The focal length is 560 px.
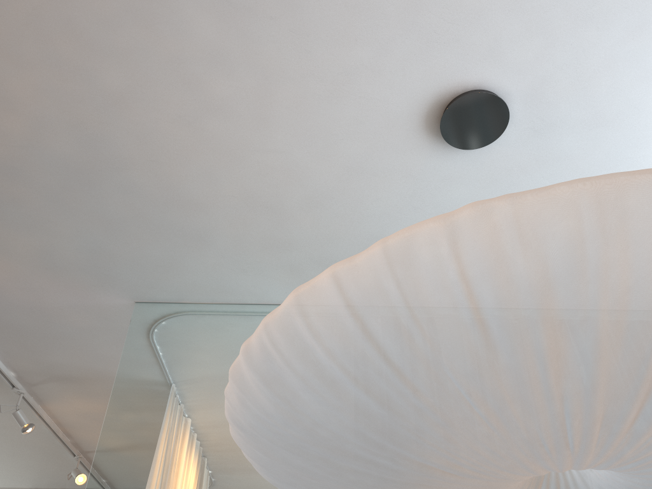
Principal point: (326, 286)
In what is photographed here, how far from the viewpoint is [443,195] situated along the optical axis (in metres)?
2.30

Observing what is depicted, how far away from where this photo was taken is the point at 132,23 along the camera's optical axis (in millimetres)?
1745

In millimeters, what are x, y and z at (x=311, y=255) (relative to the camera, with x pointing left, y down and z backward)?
(69, -144, -2600)

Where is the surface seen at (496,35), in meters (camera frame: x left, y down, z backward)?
(-0.53, -0.79, -1.77)

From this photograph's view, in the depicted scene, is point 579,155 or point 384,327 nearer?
point 384,327

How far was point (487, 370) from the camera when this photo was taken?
2.69 ft

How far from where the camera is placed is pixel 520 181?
2238mm

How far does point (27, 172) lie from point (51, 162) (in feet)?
0.42

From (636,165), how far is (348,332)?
1831 mm

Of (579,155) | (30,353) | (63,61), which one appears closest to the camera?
(63,61)

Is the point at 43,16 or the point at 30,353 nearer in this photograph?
the point at 43,16

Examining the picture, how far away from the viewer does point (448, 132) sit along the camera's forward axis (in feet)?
6.62

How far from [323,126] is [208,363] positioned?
127 cm

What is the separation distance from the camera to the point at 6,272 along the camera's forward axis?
272cm

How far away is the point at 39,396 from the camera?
375 cm

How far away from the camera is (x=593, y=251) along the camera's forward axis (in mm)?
714

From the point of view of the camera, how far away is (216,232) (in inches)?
97.7

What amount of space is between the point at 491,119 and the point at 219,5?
98cm

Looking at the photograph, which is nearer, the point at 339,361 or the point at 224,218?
the point at 339,361

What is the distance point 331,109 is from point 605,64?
913 mm

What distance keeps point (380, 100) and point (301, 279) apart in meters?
1.04

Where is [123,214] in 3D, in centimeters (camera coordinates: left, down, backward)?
(86, -31, -240)

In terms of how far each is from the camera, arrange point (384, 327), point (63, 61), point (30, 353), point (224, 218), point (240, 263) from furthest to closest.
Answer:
point (30, 353)
point (240, 263)
point (224, 218)
point (63, 61)
point (384, 327)
